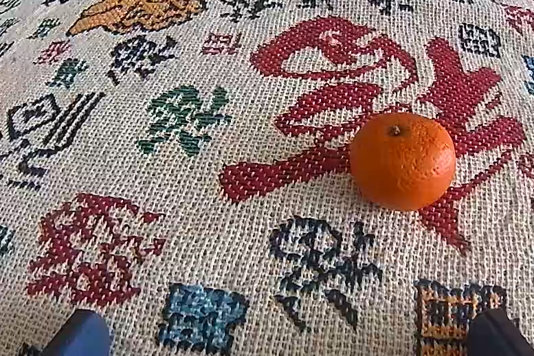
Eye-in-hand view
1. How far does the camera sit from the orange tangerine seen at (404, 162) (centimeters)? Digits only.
12
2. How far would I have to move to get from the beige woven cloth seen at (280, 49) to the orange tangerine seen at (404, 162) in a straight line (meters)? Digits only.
0.10
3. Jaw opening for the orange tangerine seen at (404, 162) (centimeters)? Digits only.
3
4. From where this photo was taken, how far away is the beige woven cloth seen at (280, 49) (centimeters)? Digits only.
19
